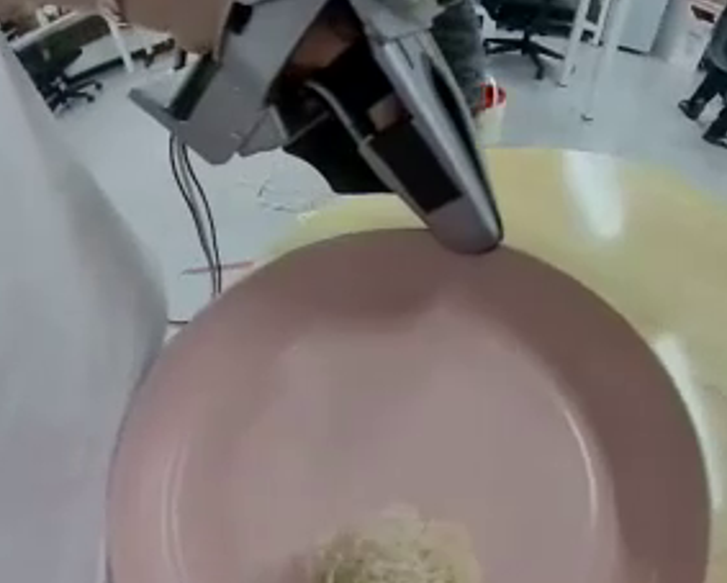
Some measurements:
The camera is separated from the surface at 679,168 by 1.78 metres.
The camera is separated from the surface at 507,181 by 0.30 metres.
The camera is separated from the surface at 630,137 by 1.95 metres.
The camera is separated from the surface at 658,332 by 0.19 metres.
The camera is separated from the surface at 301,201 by 1.59 metres.
